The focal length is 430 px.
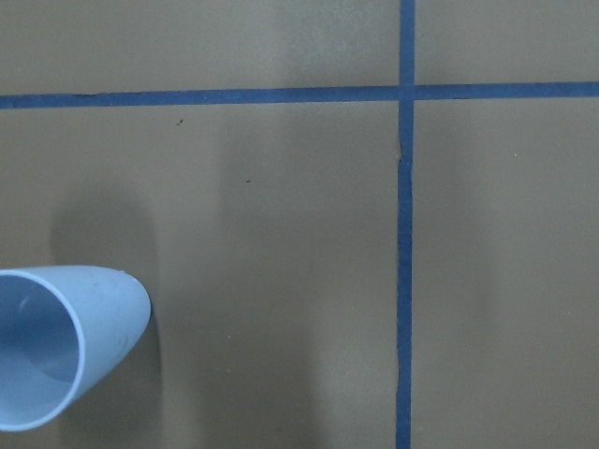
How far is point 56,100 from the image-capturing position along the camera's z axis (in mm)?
315

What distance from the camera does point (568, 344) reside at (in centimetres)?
28.9

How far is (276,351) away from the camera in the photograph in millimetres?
306

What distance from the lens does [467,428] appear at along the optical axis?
29.6 cm

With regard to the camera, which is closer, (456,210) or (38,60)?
(456,210)

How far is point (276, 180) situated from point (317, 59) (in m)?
0.088

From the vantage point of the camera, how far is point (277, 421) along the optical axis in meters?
0.306

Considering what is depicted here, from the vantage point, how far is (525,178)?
11.41 inches

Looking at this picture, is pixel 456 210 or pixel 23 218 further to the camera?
pixel 23 218

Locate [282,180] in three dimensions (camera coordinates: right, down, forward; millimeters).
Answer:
(-13, -30, 303)

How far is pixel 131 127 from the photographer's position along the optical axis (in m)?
0.311

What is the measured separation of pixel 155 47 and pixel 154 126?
5.7 cm

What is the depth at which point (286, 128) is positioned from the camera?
0.302 m

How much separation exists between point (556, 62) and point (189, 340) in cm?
31.6

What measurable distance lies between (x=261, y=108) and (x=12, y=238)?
20.8 centimetres

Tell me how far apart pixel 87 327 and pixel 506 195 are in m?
0.266

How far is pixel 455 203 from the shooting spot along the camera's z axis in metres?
0.294

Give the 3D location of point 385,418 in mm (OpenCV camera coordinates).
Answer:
(59, 136, 300)

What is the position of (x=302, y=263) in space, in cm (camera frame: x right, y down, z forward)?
(0.1, 2.8, 30.3)

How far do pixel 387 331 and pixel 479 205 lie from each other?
0.350 feet
